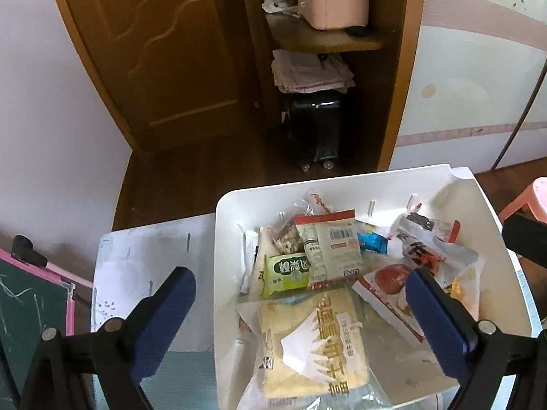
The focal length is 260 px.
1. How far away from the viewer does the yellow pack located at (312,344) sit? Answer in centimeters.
It's 20.9 centimeters away.
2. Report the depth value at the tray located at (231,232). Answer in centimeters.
About 30.4 centimeters.
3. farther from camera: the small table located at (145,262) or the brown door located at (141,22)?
The brown door is the farther one.
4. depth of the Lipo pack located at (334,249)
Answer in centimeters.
It's roughly 27.0 centimeters from the lens.
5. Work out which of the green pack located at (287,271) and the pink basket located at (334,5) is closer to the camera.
The green pack is in front.
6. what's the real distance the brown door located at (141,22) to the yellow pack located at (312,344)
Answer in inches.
approx 51.8 inches
